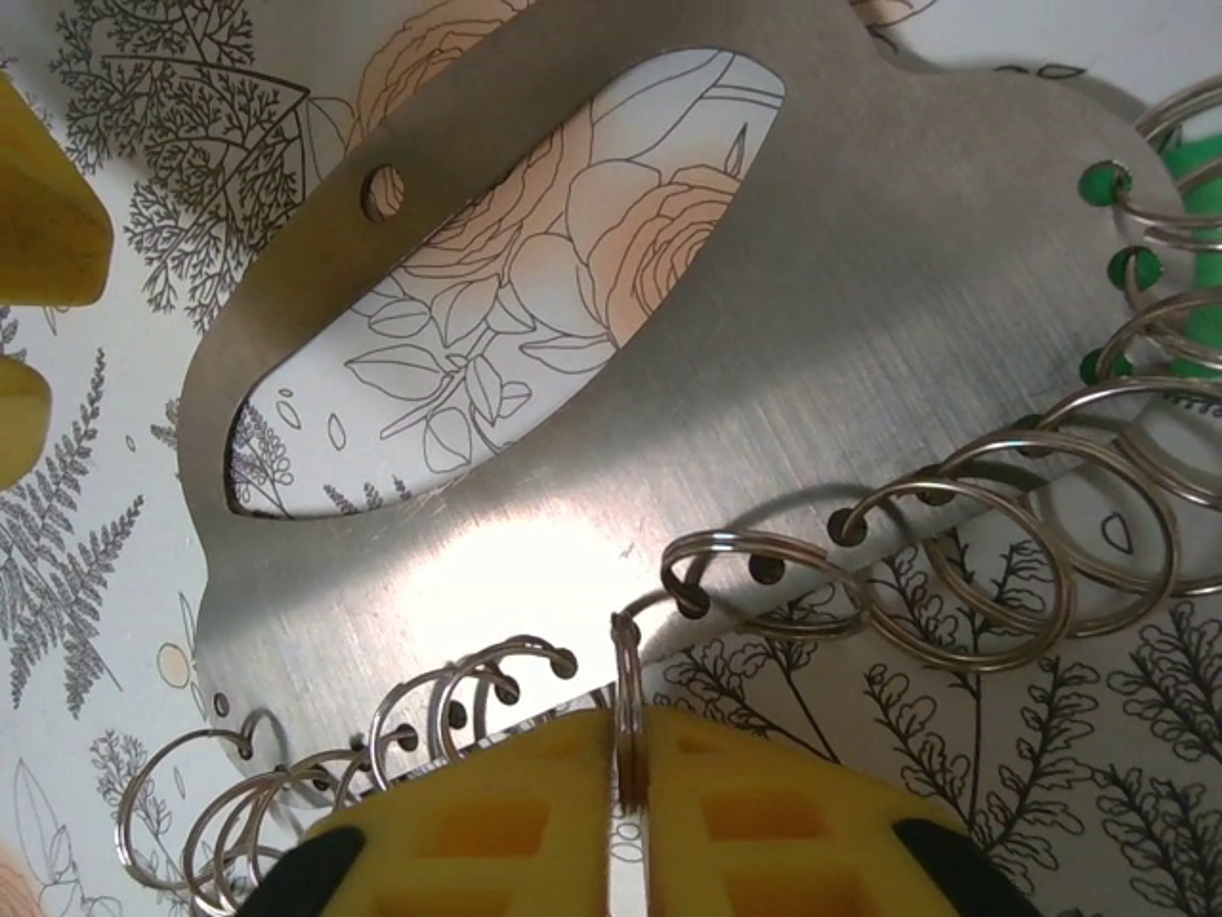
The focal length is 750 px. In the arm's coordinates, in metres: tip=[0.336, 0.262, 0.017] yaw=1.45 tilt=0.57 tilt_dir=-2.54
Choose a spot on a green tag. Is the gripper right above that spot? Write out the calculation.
Green tag: pixel (1194, 153)
Where the gripper would land: (638, 730)
Offset right in the image ~ 0.059 m
Offset up in the image ~ 0.064 m
Image right, in the arm's axes = (cos(yaw), sin(yaw)) = (cos(1.45), sin(1.45)) = (0.121, 0.993)
Image up, in the arm's axes = (-sin(yaw), cos(yaw)) = (-0.993, 0.121)
Move = offset right * image right + offset up * image up = 0.059 * (0.121, 0.993) + 0.064 * (-0.993, 0.121) = (-0.056, 0.066) m
New position = tip + move = (0.336, 0.262) + (-0.056, 0.066) = (0.280, 0.328) m
Distance to move = sqrt((-0.056)**2 + 0.066**2) = 0.087 m
Lined up (within 0.02 m)? 0.087 >= 0.02, so no
